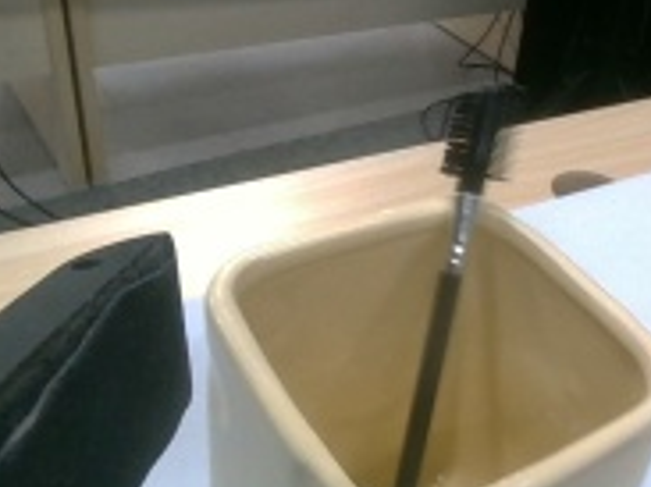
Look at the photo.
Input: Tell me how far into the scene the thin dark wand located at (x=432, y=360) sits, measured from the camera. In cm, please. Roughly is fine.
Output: I'd say 19 centimetres.
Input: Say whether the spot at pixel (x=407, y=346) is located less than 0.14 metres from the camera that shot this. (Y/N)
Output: N.
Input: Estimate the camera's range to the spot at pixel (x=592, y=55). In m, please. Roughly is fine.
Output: It's roughly 1.38 metres from the lens.
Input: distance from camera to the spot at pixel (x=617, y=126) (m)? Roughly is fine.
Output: Close to 0.51 metres.
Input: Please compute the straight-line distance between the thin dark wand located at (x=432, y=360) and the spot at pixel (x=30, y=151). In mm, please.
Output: ~1467 millimetres
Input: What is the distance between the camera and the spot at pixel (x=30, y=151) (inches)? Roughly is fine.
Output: Approximately 60 inches.
